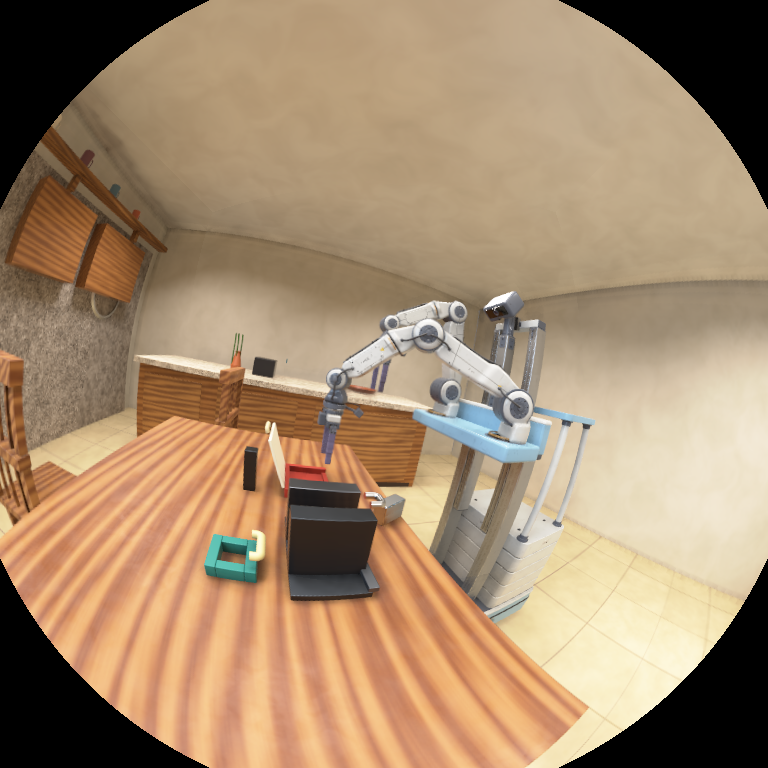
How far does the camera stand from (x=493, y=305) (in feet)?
2.861

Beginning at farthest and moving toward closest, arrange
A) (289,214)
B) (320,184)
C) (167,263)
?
(167,263), (289,214), (320,184)

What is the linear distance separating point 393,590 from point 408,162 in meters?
2.186

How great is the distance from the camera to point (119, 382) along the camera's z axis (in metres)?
2.010

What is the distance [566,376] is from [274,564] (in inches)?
127.58

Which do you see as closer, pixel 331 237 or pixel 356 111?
pixel 356 111

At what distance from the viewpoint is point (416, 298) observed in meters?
3.736

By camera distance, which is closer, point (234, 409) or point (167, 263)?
point (234, 409)

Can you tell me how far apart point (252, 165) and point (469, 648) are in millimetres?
2810

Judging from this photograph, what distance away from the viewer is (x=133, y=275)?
5.575 ft

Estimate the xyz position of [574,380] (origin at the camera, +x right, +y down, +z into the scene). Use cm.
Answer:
(222.4, -4.1, 238.8)

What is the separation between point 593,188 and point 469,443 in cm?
189.6

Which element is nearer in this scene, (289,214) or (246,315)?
(289,214)

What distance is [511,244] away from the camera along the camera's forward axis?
80.10 inches

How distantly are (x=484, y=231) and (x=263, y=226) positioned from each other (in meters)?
2.554

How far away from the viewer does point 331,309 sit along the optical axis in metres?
3.312

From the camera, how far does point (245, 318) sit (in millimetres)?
2916

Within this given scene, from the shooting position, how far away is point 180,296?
2525 mm

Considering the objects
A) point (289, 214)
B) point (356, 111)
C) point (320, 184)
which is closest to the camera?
point (356, 111)

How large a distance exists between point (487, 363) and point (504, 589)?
3.183 ft

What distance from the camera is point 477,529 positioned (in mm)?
993

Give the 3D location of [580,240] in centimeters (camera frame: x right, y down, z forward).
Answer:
(173.6, -126.8, 151.3)

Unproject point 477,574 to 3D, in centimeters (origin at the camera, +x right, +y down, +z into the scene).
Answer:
(38.0, 77.4, 78.0)
